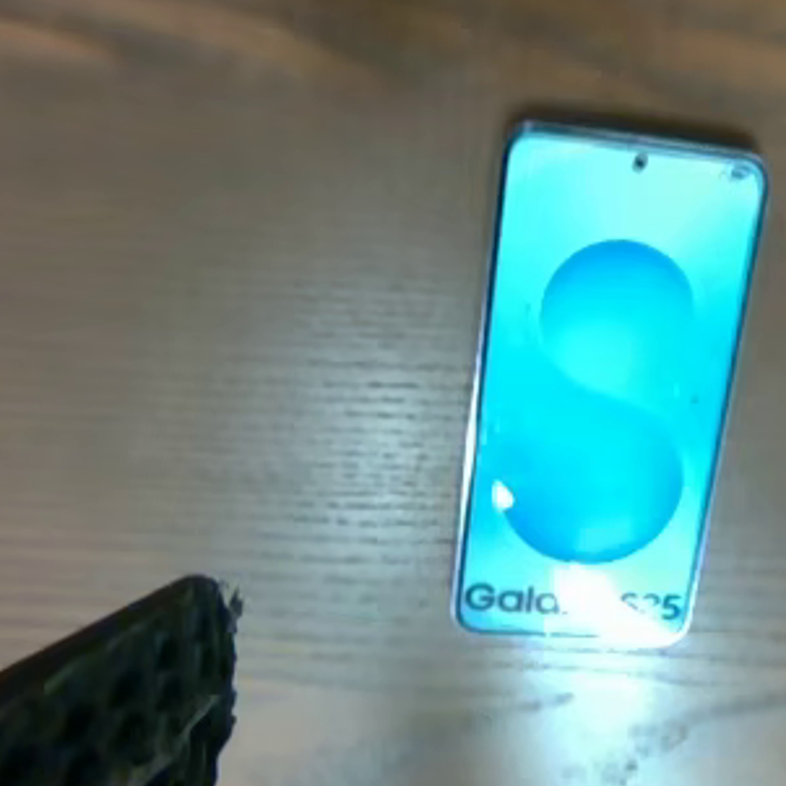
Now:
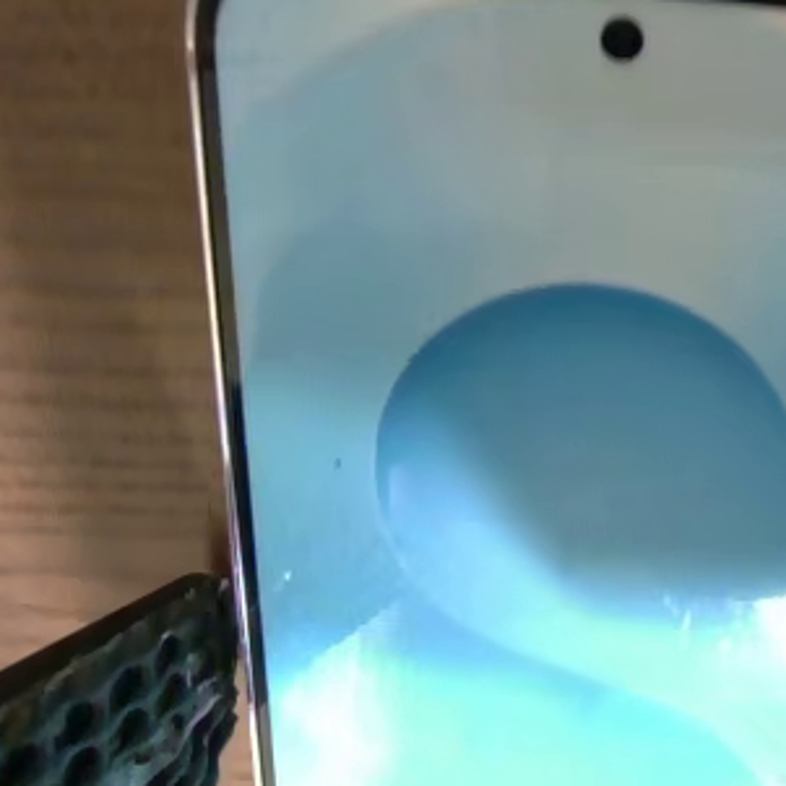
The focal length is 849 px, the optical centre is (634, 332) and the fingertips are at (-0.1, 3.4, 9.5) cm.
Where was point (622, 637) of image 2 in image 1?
[622, 378]
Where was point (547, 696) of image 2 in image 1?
[593, 404]
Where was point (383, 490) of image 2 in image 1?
[542, 317]
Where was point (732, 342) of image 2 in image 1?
[671, 260]
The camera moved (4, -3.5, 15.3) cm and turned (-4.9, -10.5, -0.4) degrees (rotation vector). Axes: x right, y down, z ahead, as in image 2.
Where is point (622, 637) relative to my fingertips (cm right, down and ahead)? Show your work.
Same point in image 1: (622, 378)
Lens distortion: small
With the camera's turn undone = (622, 378) rotated by (4.9, 10.5, 0.4) degrees = (779, 306)
Shift in y = 306 - 637 = -331 px
Pixels from centre = 306 - 332 = -26 px
Depth = (focal length · move down - pixels from centre · move ahead) / shift = (849 · (-3.5) - (-26) · 15.3) / (-331) = (-2971.5 - (-397.8)) / (-331) = -2573.7 / (-331) = 7.8 cm
Right of the camera = (x - centre x) · depth / focal length = (622 - 634) · 7.8 / 849 = -0.1 cm
Down from the camera = (y - centre y) · depth / focal length = (637 - 332) · 7.8 / 849 = 2.8 cm
From the fingertips = (right, down, depth) - fingertips = (-0.1, 2.8, 7.8) - (-0.1, 3.4, 9.5) = (0.0, -0.6, -1.7) cm
Between the fingers? maybe
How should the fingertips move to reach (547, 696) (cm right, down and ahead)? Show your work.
Same point in image 1: (593, 404)
Lens distortion: small
With the camera's turn undone = (593, 404) rotated by (4.9, 10.5, 0.4) degrees = (749, 332)
Shift in y = 332 - 696 = -364 px
Pixels from centre = 332 - 332 = 0 px
Depth = (focal length · move down - pixels from centre · move ahead) / shift = (849 · (-3.5) - 0 · 15.3) / (-364) = (-2971.5 - 0) / (-364) = -2971.5 / (-364) = 8.2 cm
Right of the camera = (x - centre x) · depth / focal length = (547 - 634) · 8.2 / 849 = -0.8 cm
Down from the camera = (y - centre y) · depth / focal length = (696 - 332) · 8.2 / 849 = 3.5 cm
From the fingertips = (right, down, depth) - fingertips = (-0.8, 3.5, 8.2) - (-0.1, 3.4, 9.5) = (-0.7, 0.1, -1.3) cm
Between the fingers? yes
